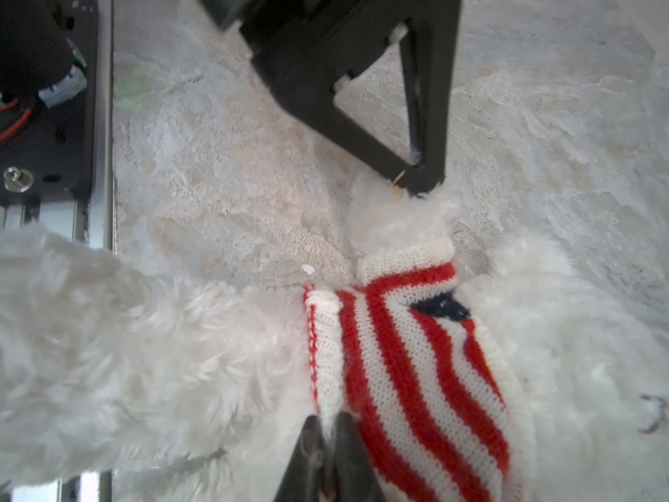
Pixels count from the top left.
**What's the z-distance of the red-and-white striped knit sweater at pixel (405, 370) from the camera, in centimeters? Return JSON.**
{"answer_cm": 10.7}

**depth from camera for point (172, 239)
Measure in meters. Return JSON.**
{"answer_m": 0.198}

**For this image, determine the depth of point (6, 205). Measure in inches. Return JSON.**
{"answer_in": 7.1}

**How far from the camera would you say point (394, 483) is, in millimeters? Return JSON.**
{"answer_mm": 92}

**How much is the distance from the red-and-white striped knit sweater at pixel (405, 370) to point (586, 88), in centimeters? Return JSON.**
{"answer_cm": 45.7}

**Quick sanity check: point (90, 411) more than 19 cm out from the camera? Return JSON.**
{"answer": false}

